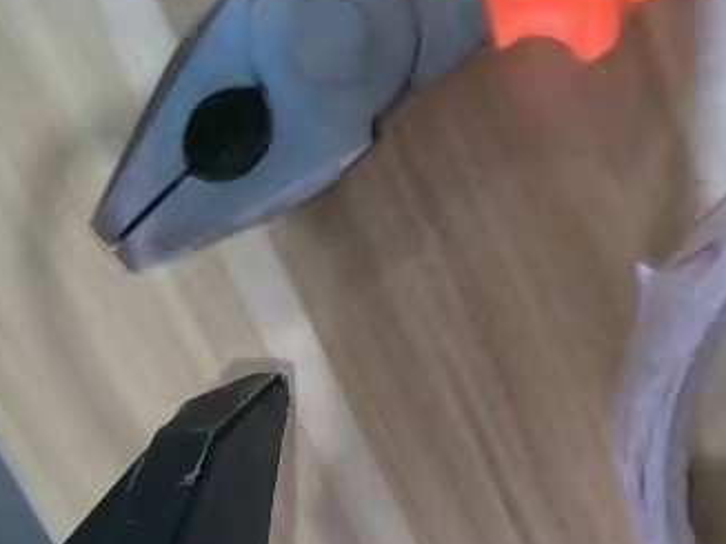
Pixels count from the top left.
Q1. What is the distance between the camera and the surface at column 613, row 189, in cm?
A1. 11.3

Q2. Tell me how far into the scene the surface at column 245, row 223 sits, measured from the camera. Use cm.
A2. 11.1

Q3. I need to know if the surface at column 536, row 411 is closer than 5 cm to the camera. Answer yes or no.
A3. No.

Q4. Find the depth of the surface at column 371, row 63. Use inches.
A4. 4.0

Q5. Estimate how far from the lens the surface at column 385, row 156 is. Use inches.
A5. 4.6

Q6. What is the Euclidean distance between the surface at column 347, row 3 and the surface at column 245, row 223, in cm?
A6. 2.9

